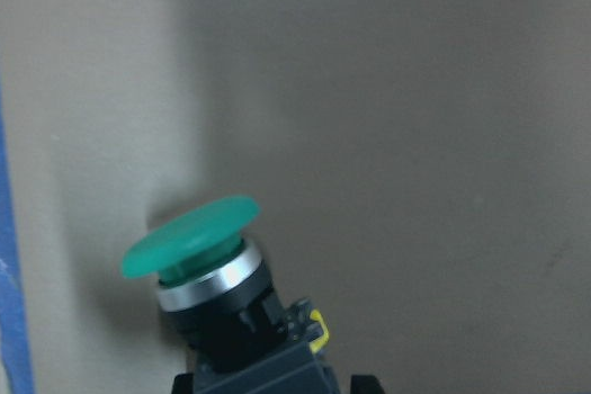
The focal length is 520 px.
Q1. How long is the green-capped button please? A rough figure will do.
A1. 0.04m

